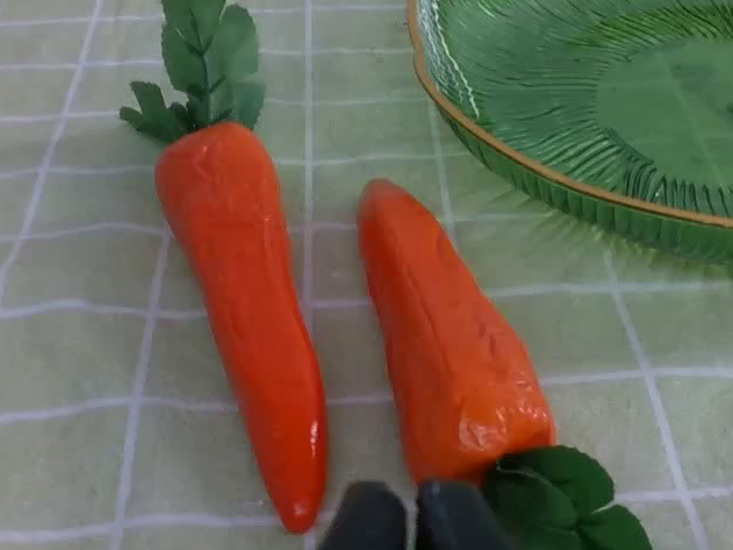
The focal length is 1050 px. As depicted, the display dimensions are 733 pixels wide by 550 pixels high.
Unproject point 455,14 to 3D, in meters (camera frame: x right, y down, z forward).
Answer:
(0.034, -0.099, 0.400)

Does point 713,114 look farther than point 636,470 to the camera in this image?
Yes

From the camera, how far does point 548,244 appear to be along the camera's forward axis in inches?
13.47

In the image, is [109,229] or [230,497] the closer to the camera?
[230,497]

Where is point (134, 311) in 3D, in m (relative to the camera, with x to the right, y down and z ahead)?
(-0.072, 0.011, 0.326)

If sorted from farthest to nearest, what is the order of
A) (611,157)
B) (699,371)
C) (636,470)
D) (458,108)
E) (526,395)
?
(611,157) > (458,108) > (699,371) > (636,470) > (526,395)

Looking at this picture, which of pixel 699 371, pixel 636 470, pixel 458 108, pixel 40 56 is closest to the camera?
pixel 636 470

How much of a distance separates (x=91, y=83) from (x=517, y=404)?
0.261m

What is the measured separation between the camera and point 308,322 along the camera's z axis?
0.320 meters

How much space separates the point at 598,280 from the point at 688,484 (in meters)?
0.080

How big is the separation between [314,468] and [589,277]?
11.7 centimetres

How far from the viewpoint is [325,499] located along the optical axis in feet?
0.885

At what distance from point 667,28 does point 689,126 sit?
0.067 metres

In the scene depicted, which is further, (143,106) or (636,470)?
(143,106)

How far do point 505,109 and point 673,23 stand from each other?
9.8 centimetres

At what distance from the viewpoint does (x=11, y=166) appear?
388 millimetres

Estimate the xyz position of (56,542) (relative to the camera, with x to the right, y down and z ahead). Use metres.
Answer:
(-0.077, 0.067, 0.263)

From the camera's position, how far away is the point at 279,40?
0.454 meters

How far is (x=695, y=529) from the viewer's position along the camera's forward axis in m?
0.258

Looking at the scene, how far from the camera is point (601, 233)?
0.345m

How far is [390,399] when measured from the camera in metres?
0.295

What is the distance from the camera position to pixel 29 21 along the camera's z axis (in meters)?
0.474

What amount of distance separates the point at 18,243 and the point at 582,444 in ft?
0.647
